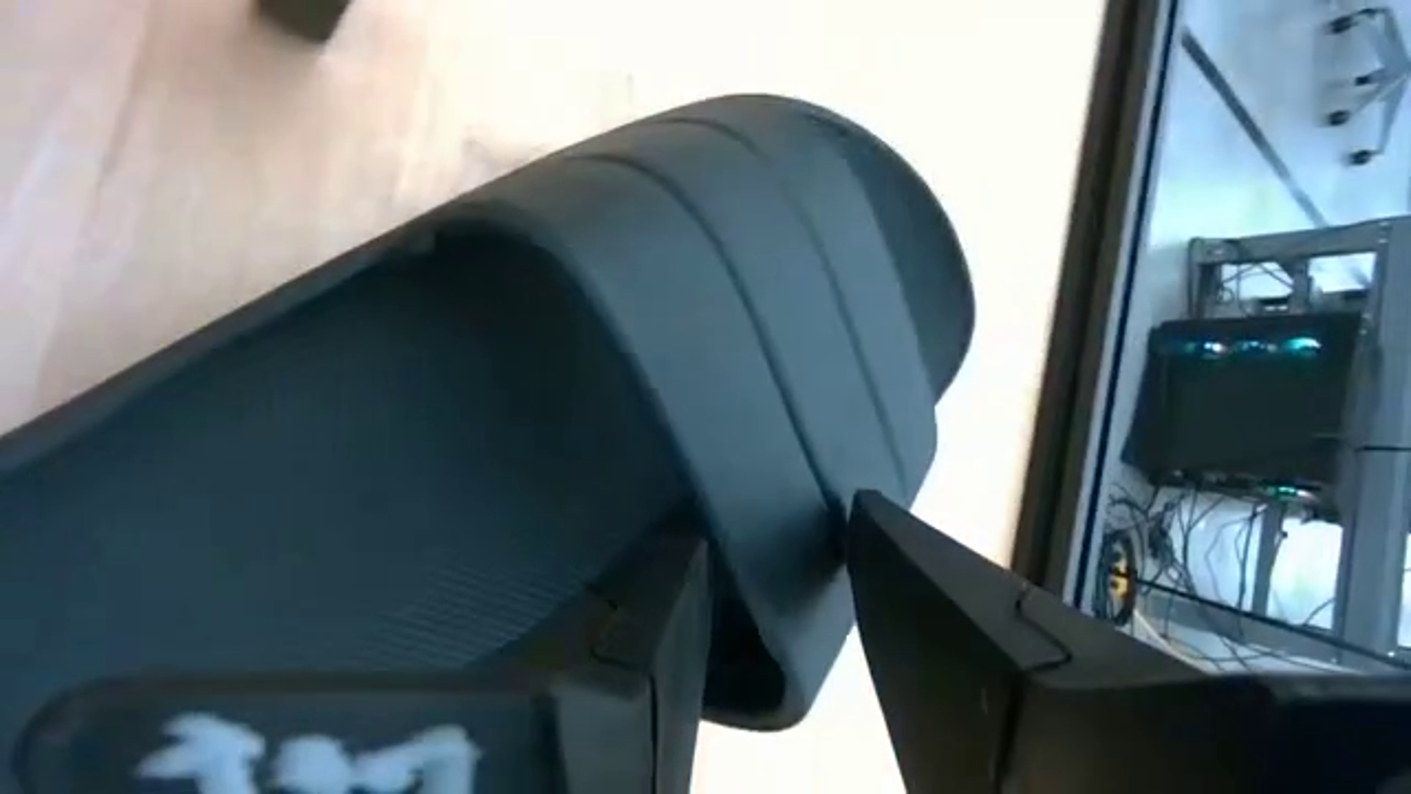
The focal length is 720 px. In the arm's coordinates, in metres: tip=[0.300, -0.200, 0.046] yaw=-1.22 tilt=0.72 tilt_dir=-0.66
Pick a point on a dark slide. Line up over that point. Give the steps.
Dark slide: pixel (644, 342)
Where the gripper would land: (775, 524)
Gap right in the picture ≈ -0.024 m
Gap up in the picture ≈ 0.027 m
Picture right, in the arm's axes = (cos(yaw), sin(yaw)) = (cos(-1.22), sin(-1.22)) = (0.344, -0.939)
Picture up, in the arm's axes = (-sin(yaw), cos(yaw)) = (0.939, 0.344)
Move = gap right × picture right + gap up × picture up = -0.024 × (0.344, -0.939) + 0.027 × (0.939, 0.344) = (0.017, 0.032) m
New position = tip + move = (0.300, -0.200) + (0.017, 0.032) = (0.317, -0.168) m
Distance to move = √(0.017² + 0.032²) = 0.036 m
Lined up already (within 0.02 m)? 0.036 ≥ 0.02, so no
